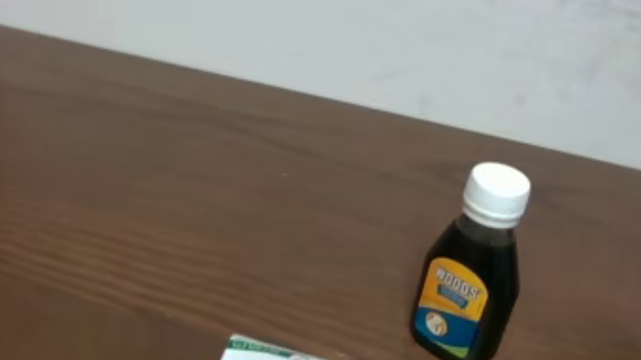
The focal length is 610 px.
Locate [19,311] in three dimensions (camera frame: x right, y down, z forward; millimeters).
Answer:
(-160, 71, 339)

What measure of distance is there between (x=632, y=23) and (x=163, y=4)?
0.451 meters

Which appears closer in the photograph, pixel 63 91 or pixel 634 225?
pixel 634 225

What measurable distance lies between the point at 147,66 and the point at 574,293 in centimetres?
47.8

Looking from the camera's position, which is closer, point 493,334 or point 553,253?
point 493,334

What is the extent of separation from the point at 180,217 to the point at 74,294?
94 mm

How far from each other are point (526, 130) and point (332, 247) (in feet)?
0.916

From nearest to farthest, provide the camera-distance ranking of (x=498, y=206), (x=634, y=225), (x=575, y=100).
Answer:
(x=498, y=206) < (x=634, y=225) < (x=575, y=100)

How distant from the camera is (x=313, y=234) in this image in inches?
16.92

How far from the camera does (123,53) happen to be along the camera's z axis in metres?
0.685

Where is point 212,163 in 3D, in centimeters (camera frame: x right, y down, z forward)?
(-8.5, -1.3, 49.9)

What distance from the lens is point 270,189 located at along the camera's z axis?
474 millimetres

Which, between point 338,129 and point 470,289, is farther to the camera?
point 338,129

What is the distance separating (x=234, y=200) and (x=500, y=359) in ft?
0.721

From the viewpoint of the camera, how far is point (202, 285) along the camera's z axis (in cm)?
37.1

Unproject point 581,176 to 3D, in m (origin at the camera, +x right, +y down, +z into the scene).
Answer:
(0.244, -0.004, 0.552)

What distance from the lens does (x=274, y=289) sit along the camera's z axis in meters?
0.376

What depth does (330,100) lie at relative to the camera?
0.639m

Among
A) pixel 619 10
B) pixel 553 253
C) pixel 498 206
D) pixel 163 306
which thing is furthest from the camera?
pixel 619 10

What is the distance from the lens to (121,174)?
471 mm

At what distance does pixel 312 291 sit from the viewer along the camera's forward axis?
37.7 cm

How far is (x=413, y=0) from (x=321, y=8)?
0.295 feet

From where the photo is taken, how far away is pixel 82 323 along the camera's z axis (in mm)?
336
